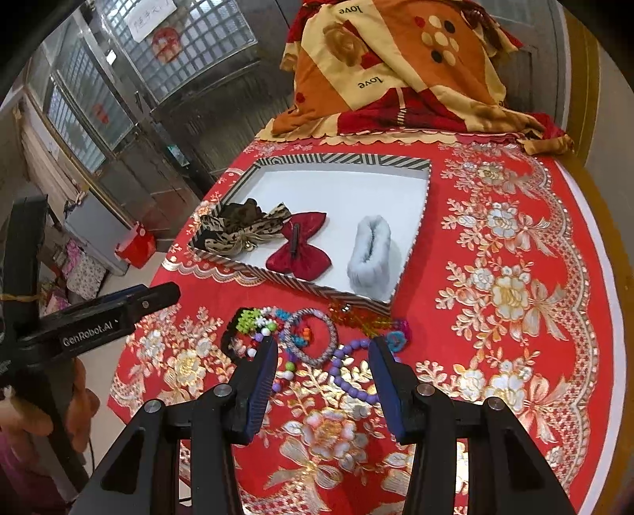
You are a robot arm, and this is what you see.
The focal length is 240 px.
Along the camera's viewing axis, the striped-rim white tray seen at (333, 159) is 365mm out.
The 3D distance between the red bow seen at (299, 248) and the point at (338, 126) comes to 338mm.
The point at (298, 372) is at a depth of 236mm.
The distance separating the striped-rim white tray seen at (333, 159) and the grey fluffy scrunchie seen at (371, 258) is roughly 230mm.
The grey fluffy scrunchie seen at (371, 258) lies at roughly 222mm from the camera.
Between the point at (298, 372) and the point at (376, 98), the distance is 565mm.
